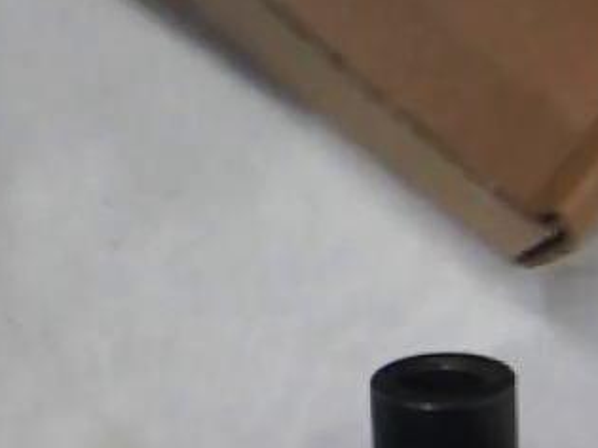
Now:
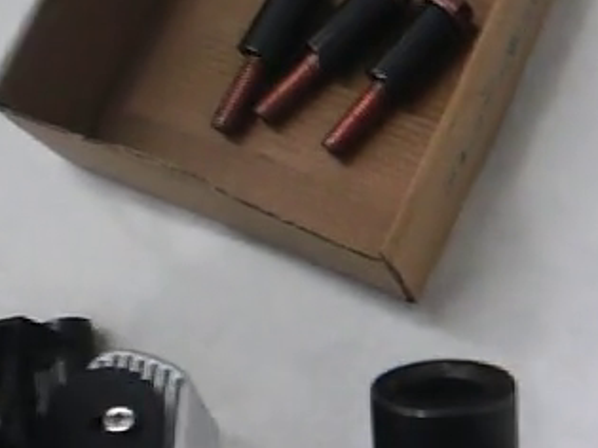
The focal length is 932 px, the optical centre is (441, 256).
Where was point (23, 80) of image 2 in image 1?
out of view
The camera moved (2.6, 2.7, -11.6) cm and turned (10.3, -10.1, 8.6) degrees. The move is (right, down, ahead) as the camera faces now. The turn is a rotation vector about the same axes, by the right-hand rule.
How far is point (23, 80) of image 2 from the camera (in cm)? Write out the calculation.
In image 1: out of view, so can't triangulate
Estimated depth: about 33.9 cm
